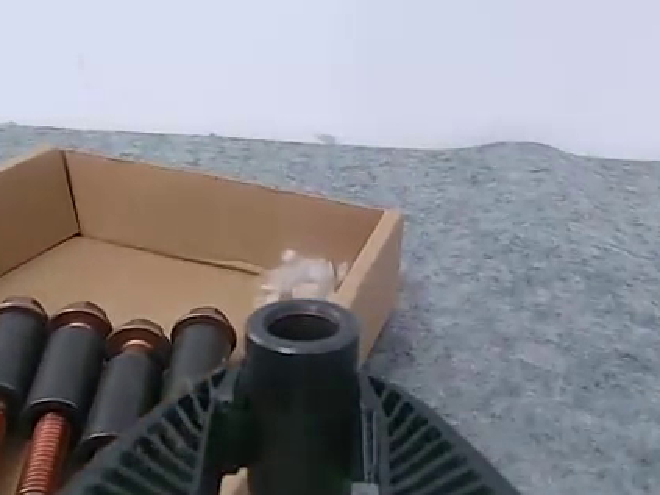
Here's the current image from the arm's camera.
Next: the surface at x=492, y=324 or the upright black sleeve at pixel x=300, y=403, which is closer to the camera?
I'd say the upright black sleeve at pixel x=300, y=403.
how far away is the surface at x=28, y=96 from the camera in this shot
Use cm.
Close to 43.5 centimetres.
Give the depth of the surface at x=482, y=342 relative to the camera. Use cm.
Looks like 25.3 centimetres.
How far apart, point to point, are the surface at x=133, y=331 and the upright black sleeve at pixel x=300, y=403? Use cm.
The distance is about 12.8 centimetres.
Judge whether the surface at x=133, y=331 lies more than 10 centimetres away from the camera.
yep
